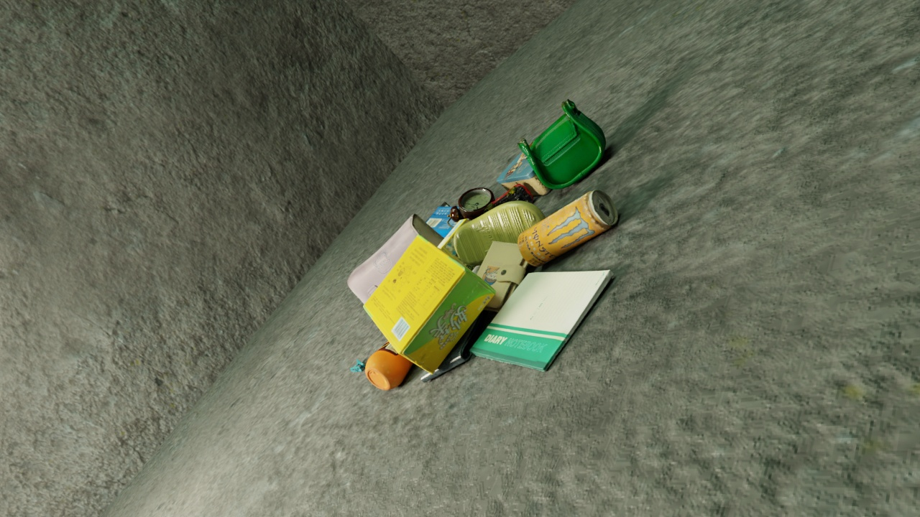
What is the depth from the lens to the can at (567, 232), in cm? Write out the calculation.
Opposite edges: (520, 252), (612, 203)
True span across the view: about 15.0 cm
Span in the image = sqrt((612 - 520)^2 + (252 - 203)^2) = 104 px
Focal length: about 660 px
Distance from the camera = focal length * true span / span in the image = 660 * 15.0 / 104 = 95.2 cm
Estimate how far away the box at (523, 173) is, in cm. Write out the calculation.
Opposite edges: (509, 162), (547, 193)
True span across the view: about 9.5 cm
Span in the image = sqrt((547 - 509)^2 + (193 - 162)^2) = 49 px
Distance from the camera = focal length * true span / span in the image = 660 * 9.5 / 49 = 128.0 cm
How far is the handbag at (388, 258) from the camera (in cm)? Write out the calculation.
Opposite edges: (355, 296), (429, 226)
True span across the view: about 19.9 cm
Span in the image = sqrt((429 - 355)^2 + (296 - 226)^2) = 102 px
Distance from the camera = focal length * true span / span in the image = 660 * 19.9 / 102 = 128.8 cm
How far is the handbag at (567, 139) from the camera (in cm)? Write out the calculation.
Opposite edges: (535, 174), (594, 121)
True span across the view: about 13.7 cm
Span in the image = sqrt((594 - 535)^2 + (174 - 121)^2) = 79 px
Distance from the camera = focal length * true span / span in the image = 660 * 13.7 / 79 = 114.5 cm
